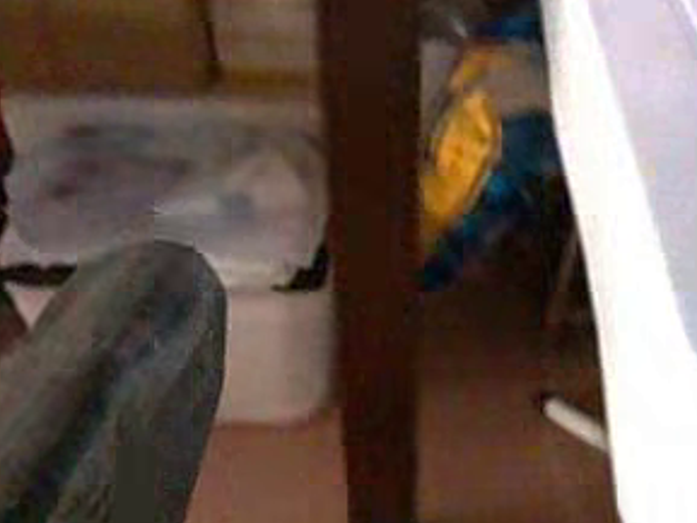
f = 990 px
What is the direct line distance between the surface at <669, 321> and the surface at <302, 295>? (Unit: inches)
32.5 in
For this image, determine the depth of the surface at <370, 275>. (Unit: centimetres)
72.1 cm
